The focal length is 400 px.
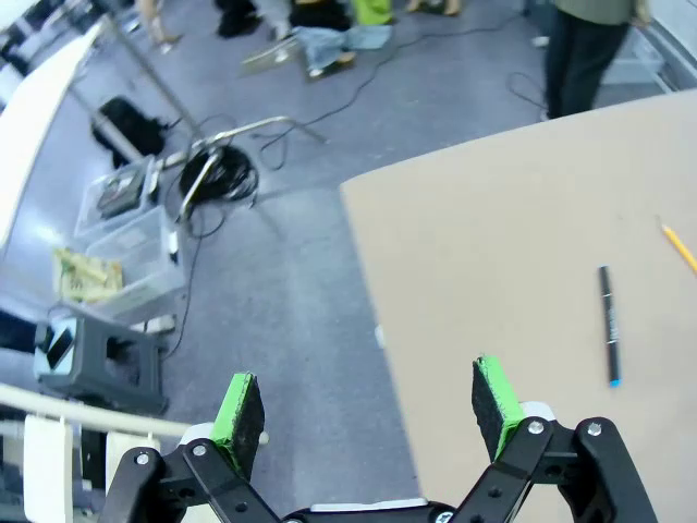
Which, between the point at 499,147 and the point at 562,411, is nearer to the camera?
the point at 562,411

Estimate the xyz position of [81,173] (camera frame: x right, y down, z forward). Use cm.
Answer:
(-191.3, -66.5, 232.2)

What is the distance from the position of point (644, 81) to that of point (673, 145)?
1.732 m

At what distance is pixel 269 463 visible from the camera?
1.234m

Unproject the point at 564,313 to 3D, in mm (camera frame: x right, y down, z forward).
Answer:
(228, 49, 371)

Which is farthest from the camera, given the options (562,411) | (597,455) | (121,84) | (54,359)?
(121,84)

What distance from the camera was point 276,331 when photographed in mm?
1432

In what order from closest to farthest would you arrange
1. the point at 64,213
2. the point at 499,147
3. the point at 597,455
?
the point at 597,455 < the point at 499,147 < the point at 64,213

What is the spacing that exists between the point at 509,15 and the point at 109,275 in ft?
8.604

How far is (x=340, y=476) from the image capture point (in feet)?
3.829

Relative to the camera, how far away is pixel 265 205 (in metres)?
1.693

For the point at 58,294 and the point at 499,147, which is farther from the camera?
the point at 58,294

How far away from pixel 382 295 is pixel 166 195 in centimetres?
184.5

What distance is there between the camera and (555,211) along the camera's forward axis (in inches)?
16.50

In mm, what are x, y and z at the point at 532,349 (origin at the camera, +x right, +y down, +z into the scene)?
(187, 84, 367)

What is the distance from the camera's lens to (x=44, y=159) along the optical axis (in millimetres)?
2663

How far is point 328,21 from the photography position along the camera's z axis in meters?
1.652

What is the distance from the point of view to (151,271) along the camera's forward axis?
1.715m

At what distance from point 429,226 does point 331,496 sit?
106.9 centimetres

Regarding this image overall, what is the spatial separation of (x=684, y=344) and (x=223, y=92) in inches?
96.94

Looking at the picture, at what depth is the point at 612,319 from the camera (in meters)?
0.347

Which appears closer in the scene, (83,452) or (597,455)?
(597,455)

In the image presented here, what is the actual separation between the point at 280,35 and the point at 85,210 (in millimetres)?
1635
